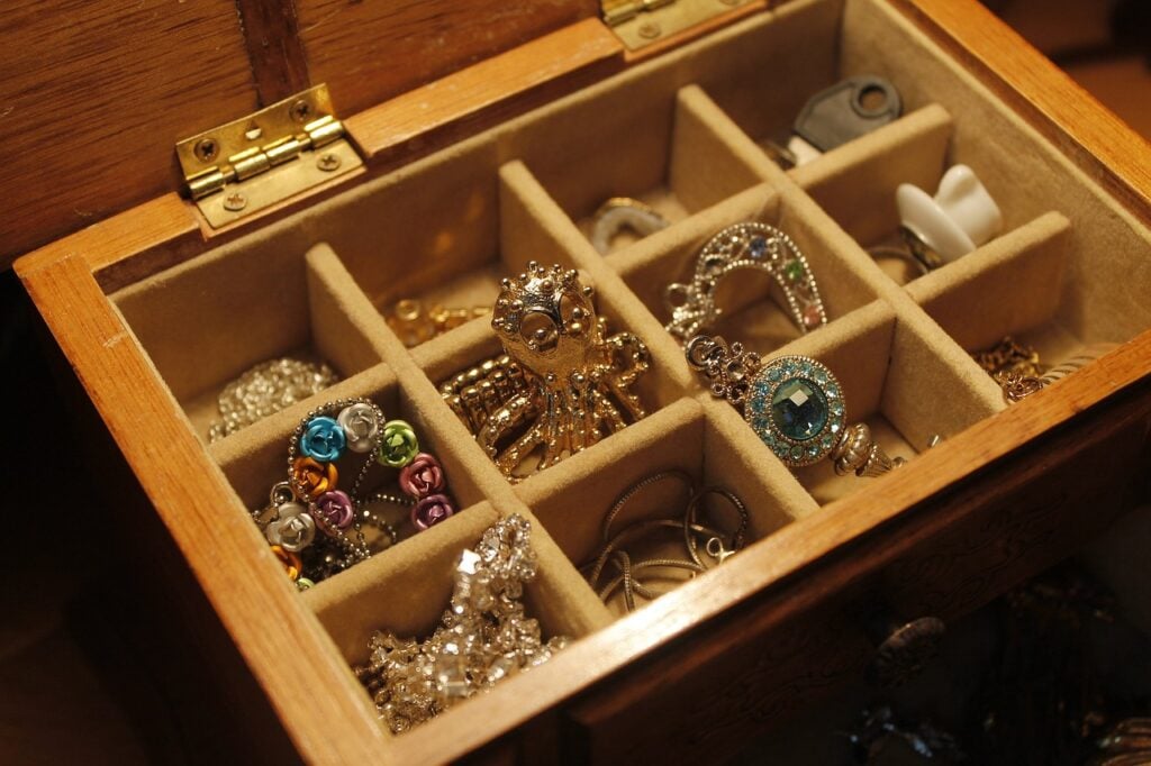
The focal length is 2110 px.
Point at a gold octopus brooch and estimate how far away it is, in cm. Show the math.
Location: (547, 374)
Edge pixels: (505, 473), (589, 286)
Size in the image = √((589 - 505)² + (473 - 286)²) = 205 px
Physical size ≈ 4.5 cm
Distance = focal length · physical size / size in the image = 2110 · 4.5 / 205 = 46.3 cm
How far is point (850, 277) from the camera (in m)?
0.468
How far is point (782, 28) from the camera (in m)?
0.505
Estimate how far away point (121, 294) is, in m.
0.448
